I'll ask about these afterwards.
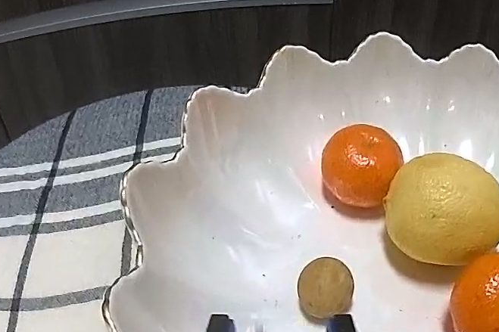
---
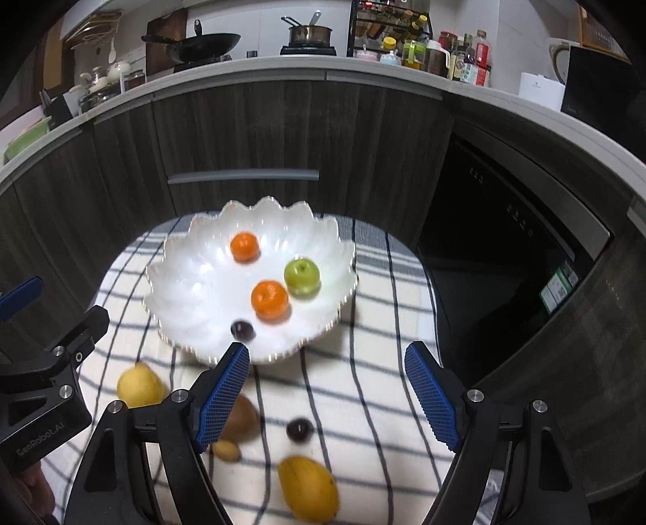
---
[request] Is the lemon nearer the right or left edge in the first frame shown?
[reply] Right.
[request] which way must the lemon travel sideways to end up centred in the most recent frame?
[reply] Right.
